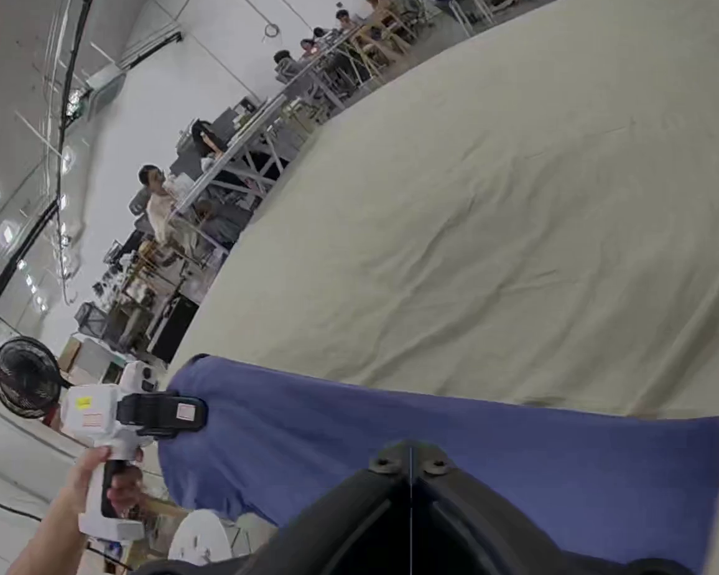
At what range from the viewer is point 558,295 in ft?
0.950

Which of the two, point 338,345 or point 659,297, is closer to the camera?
point 659,297

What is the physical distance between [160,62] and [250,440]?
1131.5cm

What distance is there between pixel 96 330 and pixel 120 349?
1.432 feet

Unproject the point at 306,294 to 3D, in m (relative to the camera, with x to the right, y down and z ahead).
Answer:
(-0.096, 0.013, 0.641)

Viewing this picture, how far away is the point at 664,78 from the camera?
31.5 centimetres

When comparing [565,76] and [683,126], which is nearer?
[683,126]

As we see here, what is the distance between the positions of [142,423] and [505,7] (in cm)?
455.2

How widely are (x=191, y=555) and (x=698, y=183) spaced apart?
0.942m

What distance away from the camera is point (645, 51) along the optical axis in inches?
14.46

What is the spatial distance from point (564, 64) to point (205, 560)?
112.7 cm

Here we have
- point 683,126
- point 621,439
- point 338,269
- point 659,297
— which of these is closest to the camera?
point 621,439

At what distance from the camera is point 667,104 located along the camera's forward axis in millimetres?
292

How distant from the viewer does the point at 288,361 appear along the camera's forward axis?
21.95 inches

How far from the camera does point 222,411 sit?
357mm

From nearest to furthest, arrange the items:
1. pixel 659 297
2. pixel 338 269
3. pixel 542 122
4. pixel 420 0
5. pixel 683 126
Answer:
pixel 659 297 < pixel 683 126 < pixel 542 122 < pixel 338 269 < pixel 420 0

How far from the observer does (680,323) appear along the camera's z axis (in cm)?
19.2

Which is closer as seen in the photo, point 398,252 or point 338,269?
point 398,252

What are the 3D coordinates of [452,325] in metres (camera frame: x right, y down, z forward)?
(0.098, 0.041, 0.363)

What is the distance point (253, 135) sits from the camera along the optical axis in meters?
1.403

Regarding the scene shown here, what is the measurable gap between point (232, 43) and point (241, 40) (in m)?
0.297

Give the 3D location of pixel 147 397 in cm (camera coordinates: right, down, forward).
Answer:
(-26.1, 13.0, 37.1)

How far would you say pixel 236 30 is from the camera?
660.6 centimetres
